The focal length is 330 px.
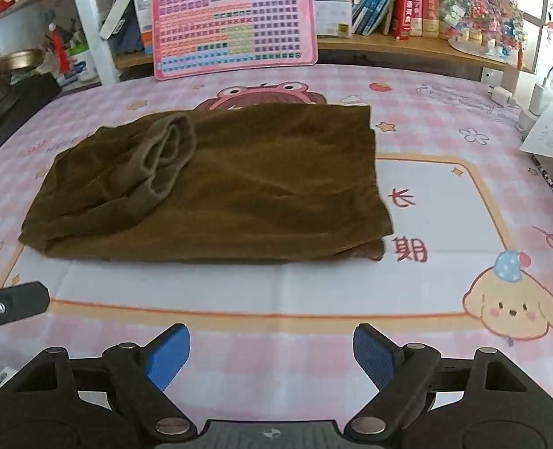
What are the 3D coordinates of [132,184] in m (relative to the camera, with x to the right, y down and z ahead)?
(-0.129, -0.038, 0.278)

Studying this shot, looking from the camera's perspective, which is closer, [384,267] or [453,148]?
[384,267]

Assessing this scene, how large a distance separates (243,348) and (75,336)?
137 millimetres

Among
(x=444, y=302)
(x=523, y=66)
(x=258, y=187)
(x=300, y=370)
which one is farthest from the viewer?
(x=523, y=66)

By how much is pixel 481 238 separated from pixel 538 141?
0.688 ft

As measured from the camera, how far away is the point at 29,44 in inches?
28.31

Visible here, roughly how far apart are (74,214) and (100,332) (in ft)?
0.40

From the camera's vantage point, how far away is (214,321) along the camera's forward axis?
0.22 metres

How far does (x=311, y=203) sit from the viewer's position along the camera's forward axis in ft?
0.89

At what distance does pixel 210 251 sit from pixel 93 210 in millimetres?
127

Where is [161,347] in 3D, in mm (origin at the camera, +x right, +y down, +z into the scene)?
(-36, 38, 95)

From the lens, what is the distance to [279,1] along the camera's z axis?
20.54 inches

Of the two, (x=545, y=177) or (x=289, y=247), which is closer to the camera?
(x=289, y=247)

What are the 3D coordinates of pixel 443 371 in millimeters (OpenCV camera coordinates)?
(47, 39, 77)

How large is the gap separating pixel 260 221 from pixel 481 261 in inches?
7.41

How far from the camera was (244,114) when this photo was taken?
1.211 feet

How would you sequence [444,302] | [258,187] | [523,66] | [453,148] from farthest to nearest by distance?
[523,66], [453,148], [258,187], [444,302]

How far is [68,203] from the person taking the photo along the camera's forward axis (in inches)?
10.73

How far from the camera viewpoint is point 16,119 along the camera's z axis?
557mm

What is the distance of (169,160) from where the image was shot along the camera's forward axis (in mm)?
318

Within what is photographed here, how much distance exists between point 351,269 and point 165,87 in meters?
0.50

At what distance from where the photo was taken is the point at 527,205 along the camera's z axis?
0.28m

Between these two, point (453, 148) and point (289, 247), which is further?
point (453, 148)
